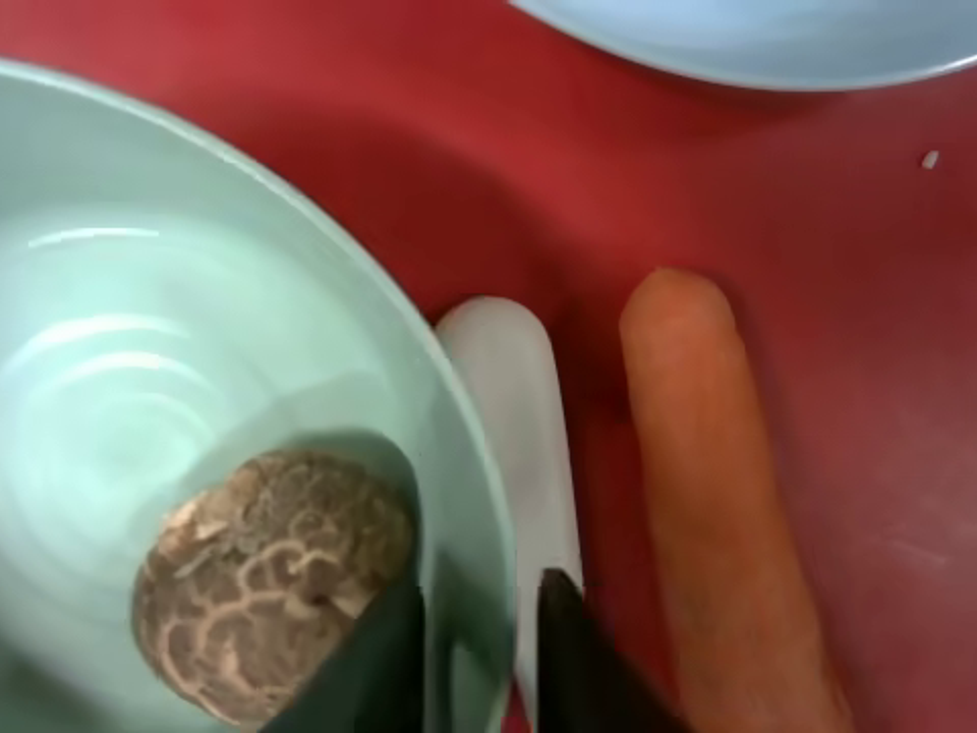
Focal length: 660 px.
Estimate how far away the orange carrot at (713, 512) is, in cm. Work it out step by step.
True size ≈ 2.4 cm
Opposite edges: (650, 530), (779, 494)
Apparent size = sqrt((779 - 650)^2 + (530 - 494)^2) = 134 px
Distance = focal length * true size / apparent size = 660 * 2.4 / 134 = 11.8 cm
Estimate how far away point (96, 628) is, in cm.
12.1
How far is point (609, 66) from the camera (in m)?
0.115
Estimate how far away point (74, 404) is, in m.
0.113
